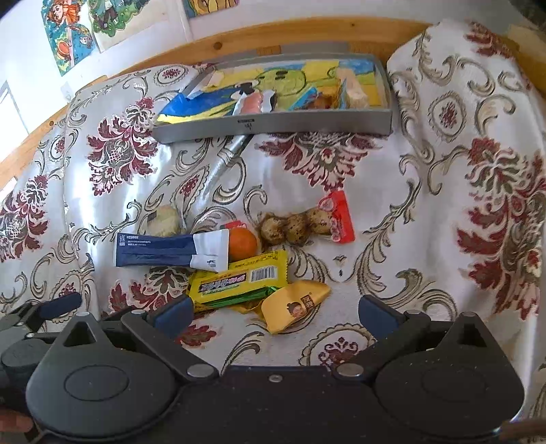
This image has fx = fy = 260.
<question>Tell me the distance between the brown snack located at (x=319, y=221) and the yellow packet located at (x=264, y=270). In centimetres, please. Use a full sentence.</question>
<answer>The estimated distance from the yellow packet located at (x=264, y=270) to the brown snack located at (x=319, y=221) is 7.5 cm.</answer>
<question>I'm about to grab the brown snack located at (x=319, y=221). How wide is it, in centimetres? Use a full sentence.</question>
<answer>A gripper closing on the brown snack located at (x=319, y=221) needs an opening of about 2.3 cm.</answer>
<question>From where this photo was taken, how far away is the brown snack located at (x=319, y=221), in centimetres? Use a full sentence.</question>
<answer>The depth of the brown snack located at (x=319, y=221) is 25.5 cm.</answer>
